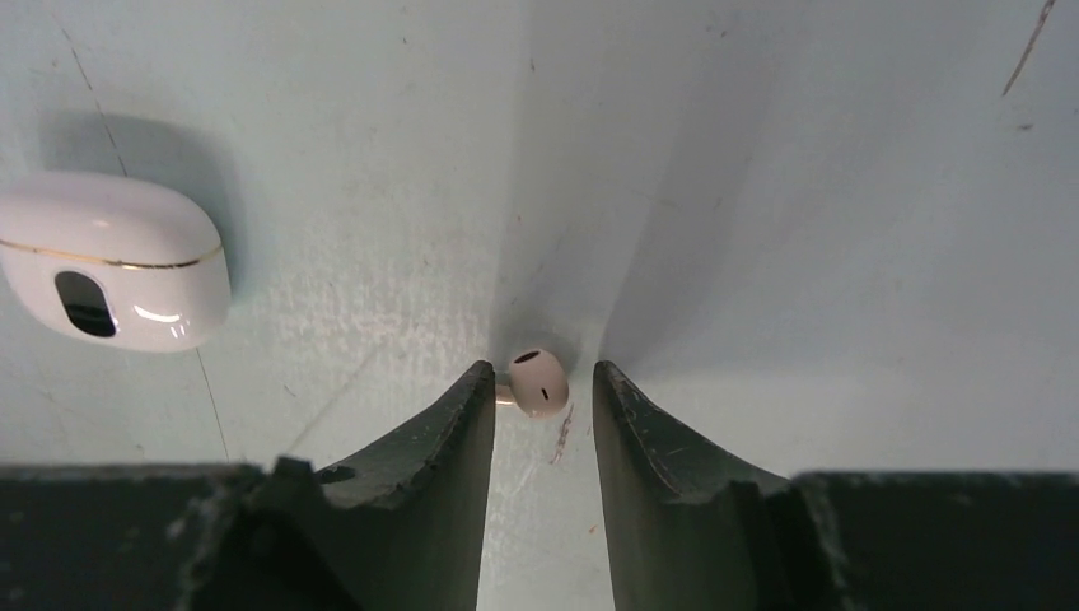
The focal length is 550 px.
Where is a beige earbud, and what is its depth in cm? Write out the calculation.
Position in the image: (537, 391)
Endpoints: (524, 413), (549, 353)
Apparent size = sqrt((549 - 524)**2 + (413 - 353)**2) = 65 px
True size ~ 1.8 cm
Distance = focal length * true size / apparent size = 550 * 1.8 / 65 = 15.2 cm
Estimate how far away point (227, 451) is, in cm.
18.5
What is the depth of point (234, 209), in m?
0.142
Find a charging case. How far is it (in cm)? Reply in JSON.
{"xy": [110, 242], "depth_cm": 12.4}
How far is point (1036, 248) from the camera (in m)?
0.122
